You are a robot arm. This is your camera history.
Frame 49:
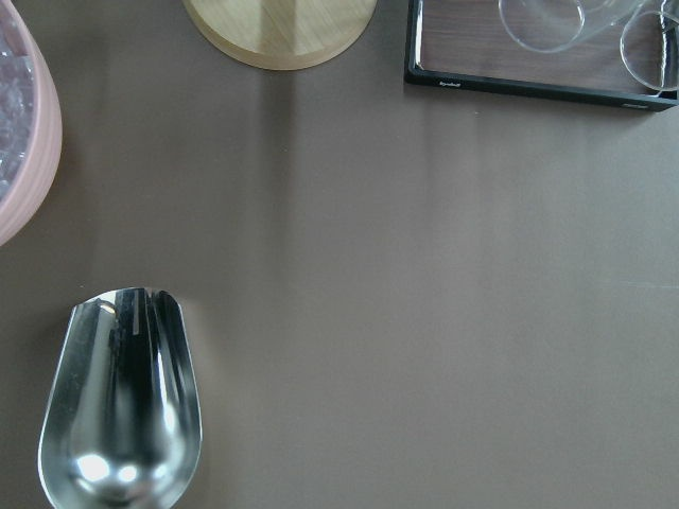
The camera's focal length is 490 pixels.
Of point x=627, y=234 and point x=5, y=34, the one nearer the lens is point x=5, y=34.
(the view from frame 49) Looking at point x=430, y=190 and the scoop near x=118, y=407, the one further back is point x=430, y=190.
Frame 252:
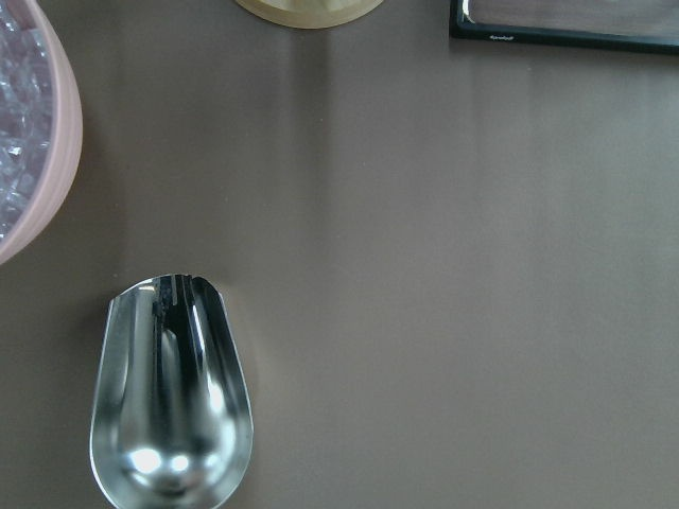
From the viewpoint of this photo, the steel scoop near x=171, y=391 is thirty centimetres away.
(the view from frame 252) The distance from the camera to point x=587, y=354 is thirty-four centimetres.
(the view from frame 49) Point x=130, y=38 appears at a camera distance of thirty-five centimetres.
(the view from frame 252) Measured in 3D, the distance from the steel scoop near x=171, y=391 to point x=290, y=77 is twenty-one centimetres.
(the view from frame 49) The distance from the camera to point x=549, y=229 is thirty-seven centimetres.
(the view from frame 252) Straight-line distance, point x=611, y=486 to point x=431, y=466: thirteen centimetres.
